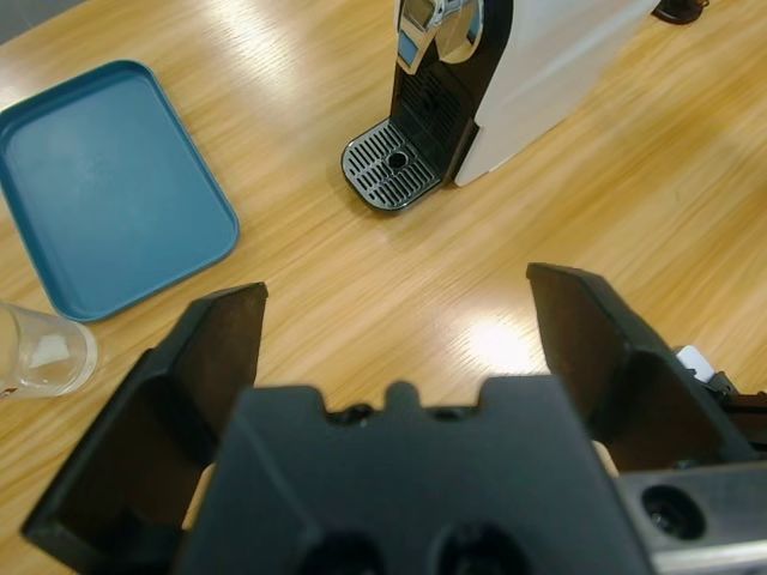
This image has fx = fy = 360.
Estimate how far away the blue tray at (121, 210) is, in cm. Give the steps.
True size ≈ 17.2 cm
Edges: (19, 230), (194, 146)
Size in the image = √((194 − 19)² + (230 − 146)²) = 194 px
Distance from the camera = focal length × true size ÷ size in the image = 360 × 17.2 ÷ 194 = 31.9 cm
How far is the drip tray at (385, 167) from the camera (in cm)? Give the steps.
True size ≈ 8.2 cm
Edges: (359, 136), (411, 201)
Size in the image = √((411 − 359)² + (201 − 136)²) = 83 px
Distance from the camera = focal length × true size ÷ size in the image = 360 × 8.2 ÷ 83 = 35.6 cm
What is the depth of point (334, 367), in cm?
32.6
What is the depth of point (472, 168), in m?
0.339
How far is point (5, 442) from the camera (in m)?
0.283
